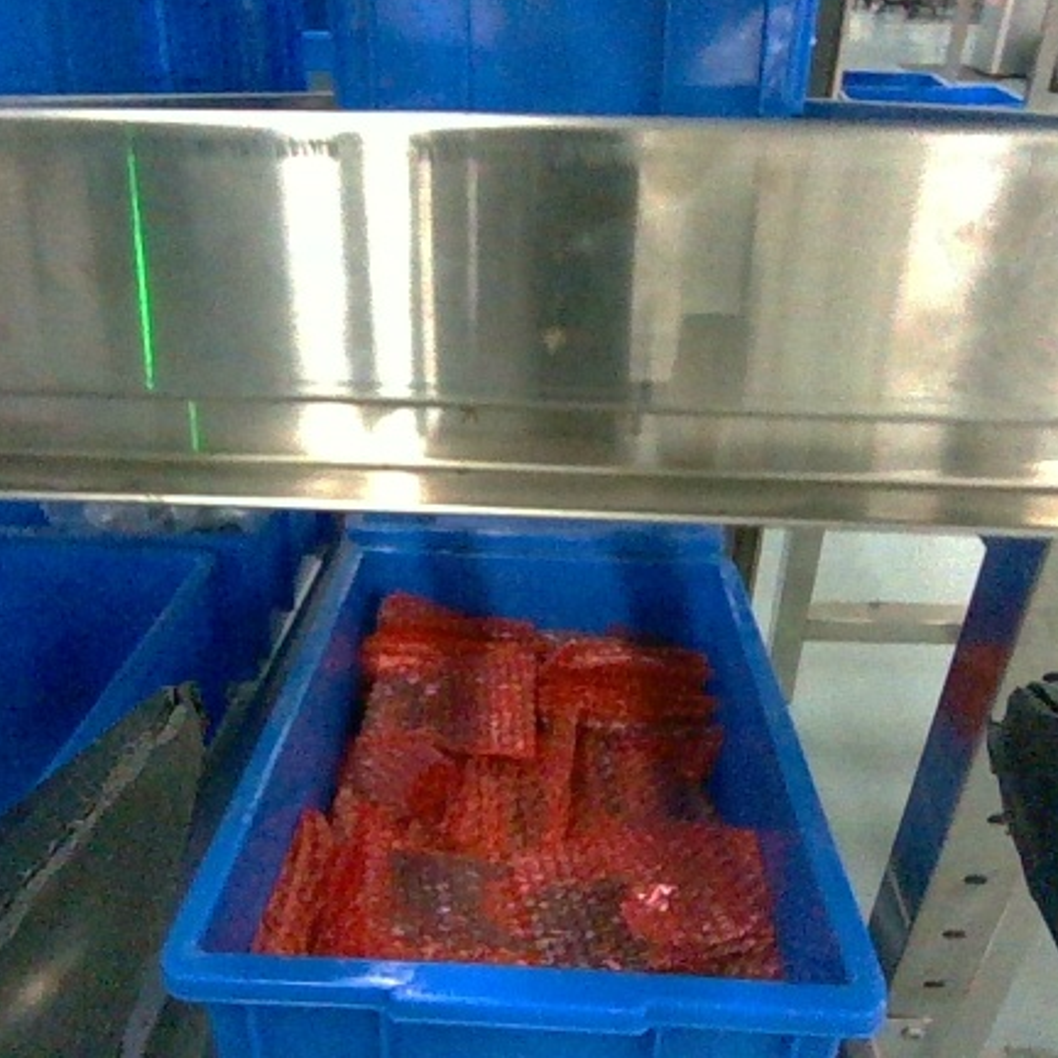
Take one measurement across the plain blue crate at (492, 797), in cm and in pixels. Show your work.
True size ~ 34.5 cm
Endpoints: (236, 797), (816, 797)
Size in the image = 816 - 236 = 580 px
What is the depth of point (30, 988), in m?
0.070
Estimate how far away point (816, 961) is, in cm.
50.6
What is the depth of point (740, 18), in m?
0.698
